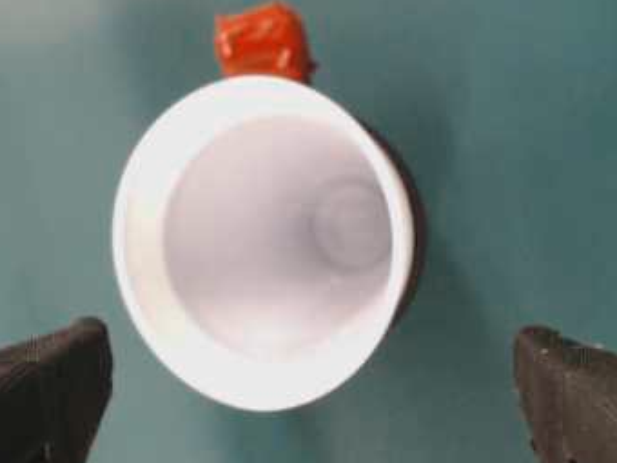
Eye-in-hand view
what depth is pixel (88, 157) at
38.0 centimetres
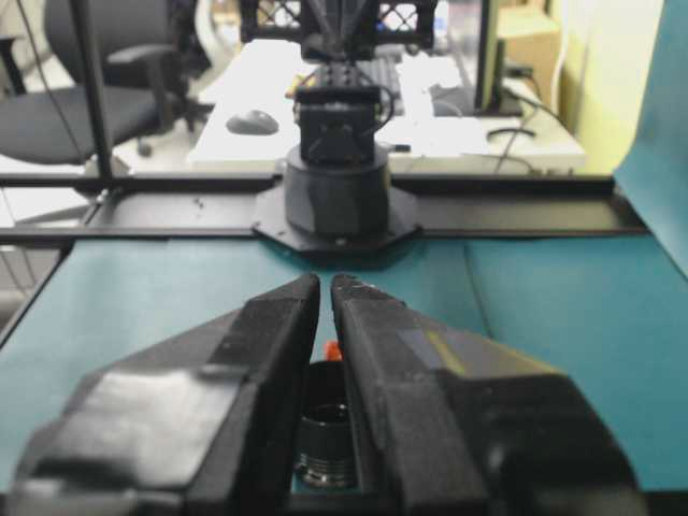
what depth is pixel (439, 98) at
144.4 centimetres
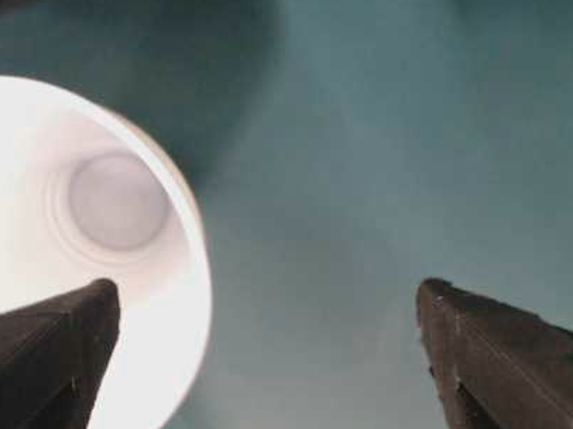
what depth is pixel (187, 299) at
24.1 centimetres
